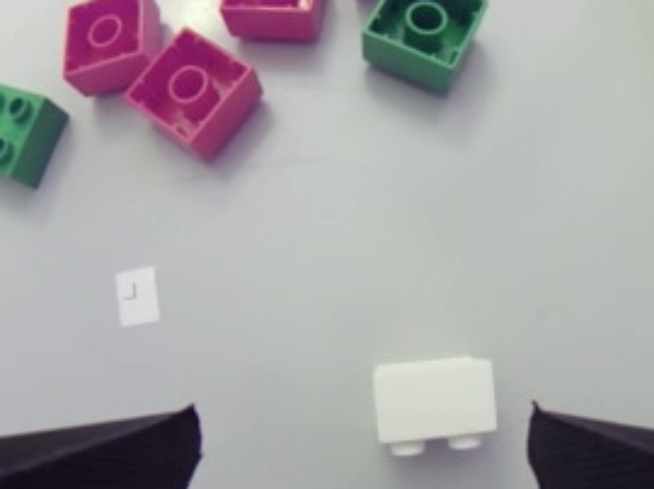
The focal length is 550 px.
Turn this photo 90° to the right: does the green brick at x=13, y=134 end up below or above the white brick at x=429, y=400?
Answer: Above
For a person standing opposite the camera and facing it, which side of the green brick at x=13, y=134 is the white brick at x=429, y=400 on from their point of view, left or right?
Answer: Left
Trimming the image upward from its lower edge, which of the white brick at x=429, y=400 or the green brick at x=13, y=134 is the first to be trimmed off?
Answer: The white brick
